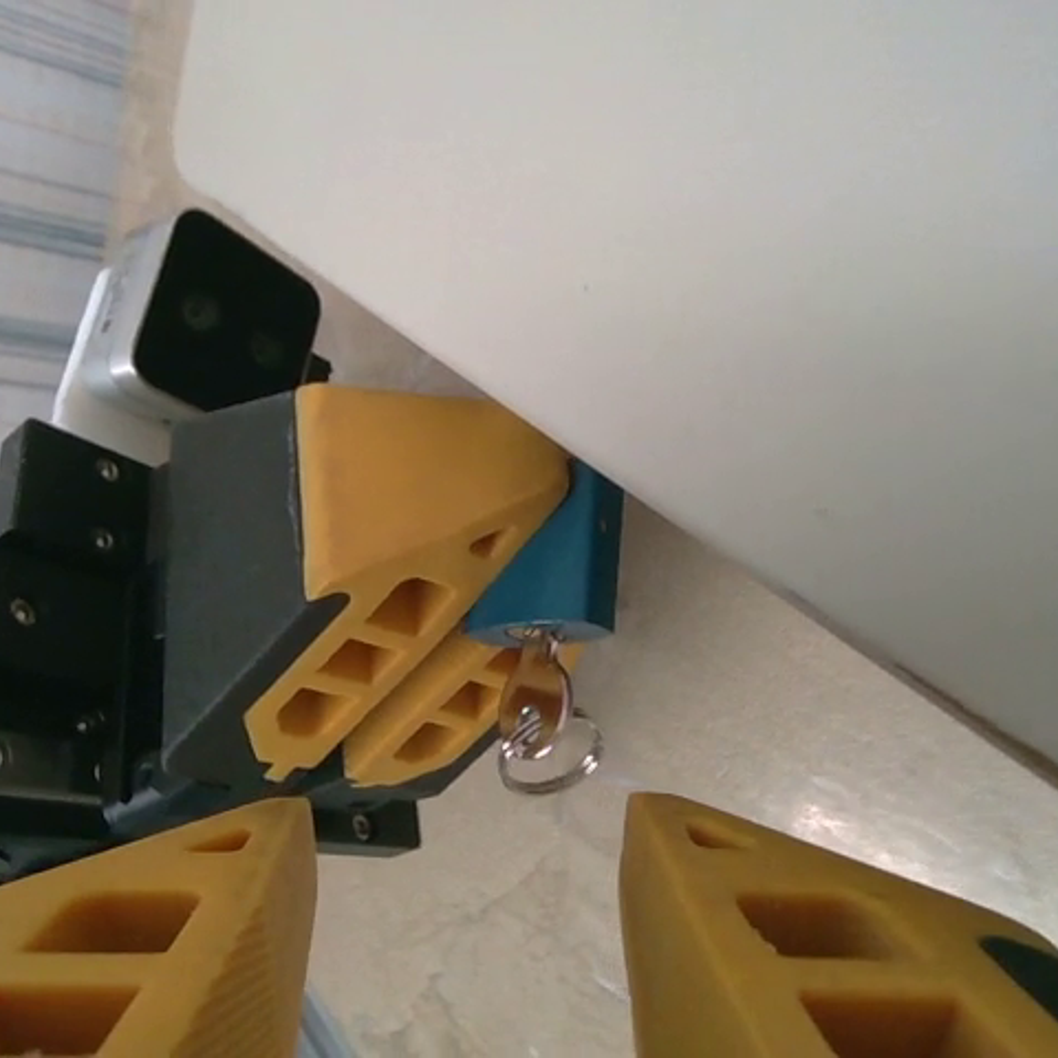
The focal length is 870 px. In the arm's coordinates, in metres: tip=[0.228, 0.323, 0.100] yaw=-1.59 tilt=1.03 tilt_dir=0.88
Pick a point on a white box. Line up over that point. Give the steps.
White box: at (759, 265)
Spot straight below the gripper: (886, 753)
Gap right in the picture ≈ 0.037 m (measured parallel to the ground, though from here the point appears left of the landing spot)
Gap up in the picture ≈ 0.053 m
Picture right, in the arm's axes = (cos(yaw), sin(yaw)) = (cos(-1.59), sin(-1.59)) = (-0.019, -1.000)
Picture up, in the arm's axes = (-sin(yaw), cos(yaw)) = (1.000, -0.019)
Move = gap right × picture right + gap up × picture up = 0.037 × (-0.019, -1.000) + 0.053 × (1.000, -0.019) = (0.052, -0.038) m
Goal = tip + move = (0.228, 0.323) + (0.052, -0.038) = (0.280, 0.285) m
Length of the move = √(0.052² + (-0.038)²) = 0.064 m
Lined up already (within 0.02 m)? 0.064 ≥ 0.02, so no
